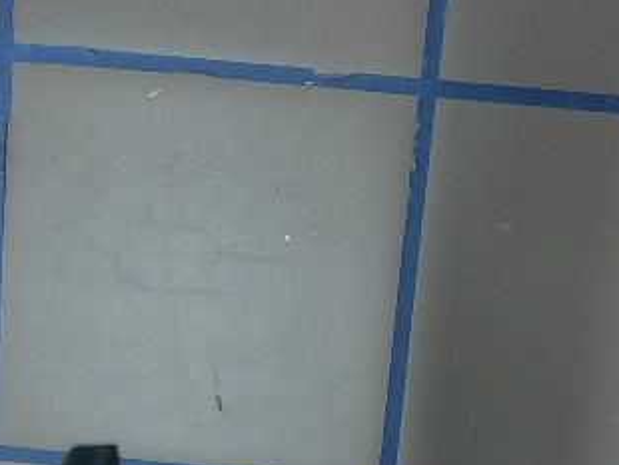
range to the spot at column 156, row 426 (cm): 55.6
the spot at column 166, row 176 distance to camera (cm): 53.4
3D dist the spot at column 166, row 176 to the spot at column 254, row 176 (cm): 5.0
